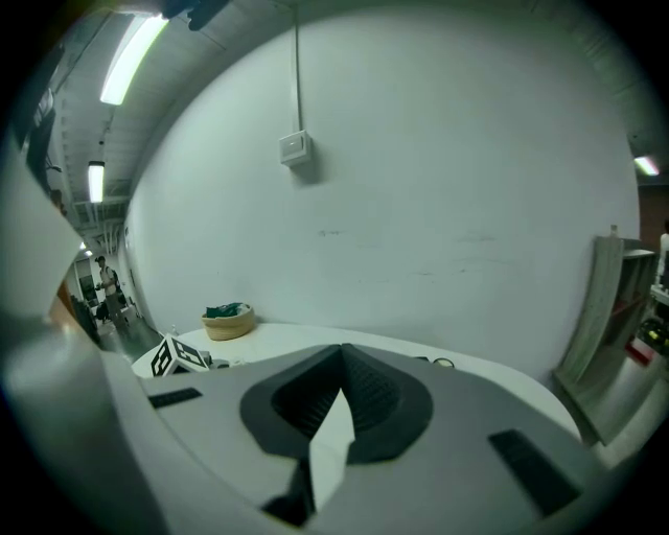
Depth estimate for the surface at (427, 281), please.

0.40 m.

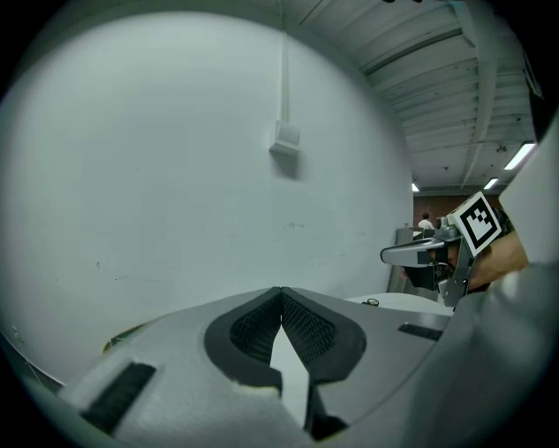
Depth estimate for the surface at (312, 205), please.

0.46 m.

